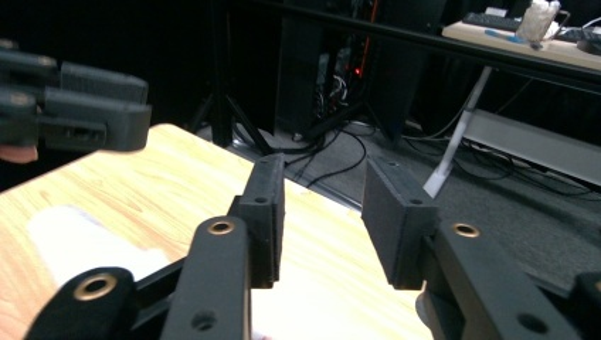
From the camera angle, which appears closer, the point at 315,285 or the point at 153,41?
the point at 315,285

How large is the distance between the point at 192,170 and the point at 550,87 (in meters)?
1.686

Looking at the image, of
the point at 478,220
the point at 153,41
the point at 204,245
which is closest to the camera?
the point at 204,245

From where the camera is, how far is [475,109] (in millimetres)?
1357

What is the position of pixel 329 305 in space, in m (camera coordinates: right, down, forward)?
(0.031, 0.144, 0.325)

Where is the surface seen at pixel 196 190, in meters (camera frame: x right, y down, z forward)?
(-0.153, 0.031, 0.455)

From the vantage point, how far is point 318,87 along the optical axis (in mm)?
1617

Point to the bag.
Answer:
[77, 241]

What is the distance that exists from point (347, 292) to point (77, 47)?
3.364 feet

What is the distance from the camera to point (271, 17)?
3.978 ft

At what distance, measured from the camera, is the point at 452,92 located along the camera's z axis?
67.09 inches

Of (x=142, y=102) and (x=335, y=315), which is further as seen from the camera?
(x=335, y=315)

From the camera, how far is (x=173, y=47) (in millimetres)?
1173

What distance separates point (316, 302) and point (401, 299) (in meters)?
0.094

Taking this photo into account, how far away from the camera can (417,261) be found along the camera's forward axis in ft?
0.252

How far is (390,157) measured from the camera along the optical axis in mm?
1694

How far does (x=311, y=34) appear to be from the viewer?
1376 mm

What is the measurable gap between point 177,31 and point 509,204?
163.7cm
